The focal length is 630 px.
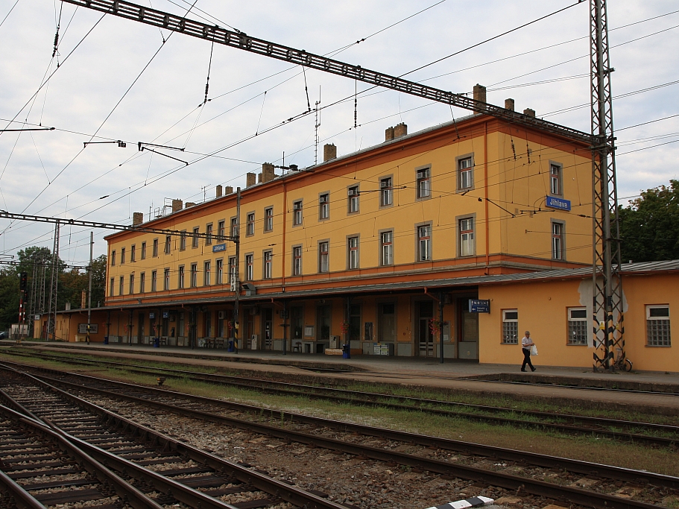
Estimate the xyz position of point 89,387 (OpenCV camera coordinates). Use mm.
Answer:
(-6790, 3608, 16878)

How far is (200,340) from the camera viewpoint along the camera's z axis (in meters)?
45.0

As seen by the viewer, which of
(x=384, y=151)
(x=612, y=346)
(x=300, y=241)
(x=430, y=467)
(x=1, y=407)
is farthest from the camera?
(x=300, y=241)

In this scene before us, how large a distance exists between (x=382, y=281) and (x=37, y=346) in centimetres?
2934

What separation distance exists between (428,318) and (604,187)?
38.0 ft

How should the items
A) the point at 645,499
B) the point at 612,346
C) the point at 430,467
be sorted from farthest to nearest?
the point at 612,346
the point at 430,467
the point at 645,499

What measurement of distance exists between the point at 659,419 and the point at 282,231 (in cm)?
2900

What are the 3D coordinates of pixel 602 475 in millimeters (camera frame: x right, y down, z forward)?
(2941, 2475, 7074)

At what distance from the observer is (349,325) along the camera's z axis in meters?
30.2

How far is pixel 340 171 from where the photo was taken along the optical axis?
112 feet

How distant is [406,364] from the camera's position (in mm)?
24145

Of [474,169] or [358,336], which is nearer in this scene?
[474,169]

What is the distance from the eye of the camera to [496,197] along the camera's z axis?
85.7 feet

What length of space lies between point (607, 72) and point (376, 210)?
1465 centimetres

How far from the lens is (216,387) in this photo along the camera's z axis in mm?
17440

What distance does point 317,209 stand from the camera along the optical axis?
35.6 m

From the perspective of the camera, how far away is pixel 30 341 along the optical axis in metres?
55.3

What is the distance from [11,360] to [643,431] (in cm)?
2841

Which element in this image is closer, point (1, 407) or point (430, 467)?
point (430, 467)

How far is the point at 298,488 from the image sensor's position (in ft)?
21.1

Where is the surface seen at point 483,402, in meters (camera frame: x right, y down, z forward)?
(3.12, 3.22, 13.69)

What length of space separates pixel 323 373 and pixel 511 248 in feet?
33.8
